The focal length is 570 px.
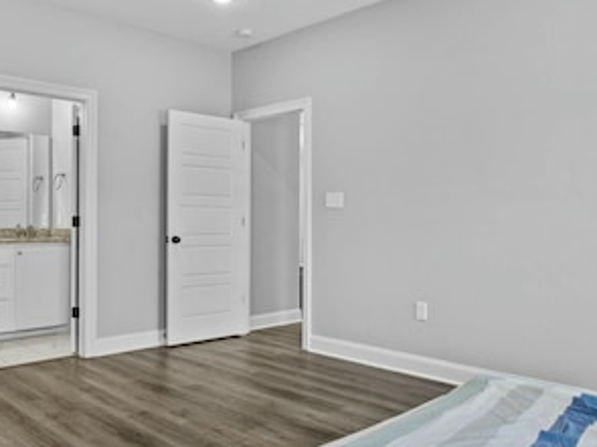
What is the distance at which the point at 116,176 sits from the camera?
467cm

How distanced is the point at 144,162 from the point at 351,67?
6.29 ft

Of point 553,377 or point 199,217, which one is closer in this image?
point 553,377

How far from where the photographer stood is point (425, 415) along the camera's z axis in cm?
159

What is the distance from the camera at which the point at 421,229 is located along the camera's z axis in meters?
4.14

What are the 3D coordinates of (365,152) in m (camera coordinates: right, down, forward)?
(0.51, -0.55, 4.47)

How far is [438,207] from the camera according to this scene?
4.05 meters

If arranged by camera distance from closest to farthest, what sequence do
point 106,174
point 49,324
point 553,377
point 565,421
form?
point 565,421, point 553,377, point 106,174, point 49,324

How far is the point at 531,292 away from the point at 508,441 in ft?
7.81

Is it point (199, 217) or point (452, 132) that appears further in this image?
point (199, 217)

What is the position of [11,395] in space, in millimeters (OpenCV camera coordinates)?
(-1810, 1078, 3481)

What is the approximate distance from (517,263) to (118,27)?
3.59 meters

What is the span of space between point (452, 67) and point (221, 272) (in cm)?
266

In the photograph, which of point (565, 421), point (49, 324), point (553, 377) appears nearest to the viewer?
point (565, 421)

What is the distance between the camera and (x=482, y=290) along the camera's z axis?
382 centimetres

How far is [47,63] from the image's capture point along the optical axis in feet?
13.9

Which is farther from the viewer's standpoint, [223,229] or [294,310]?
[294,310]

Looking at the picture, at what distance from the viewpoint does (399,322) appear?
4.25 m

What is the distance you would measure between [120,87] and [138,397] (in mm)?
2573

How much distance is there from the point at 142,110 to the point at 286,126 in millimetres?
1710

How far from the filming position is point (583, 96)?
11.2 ft

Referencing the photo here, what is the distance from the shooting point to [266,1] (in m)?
4.28

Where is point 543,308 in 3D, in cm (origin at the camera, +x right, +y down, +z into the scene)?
(147, 51, 355)
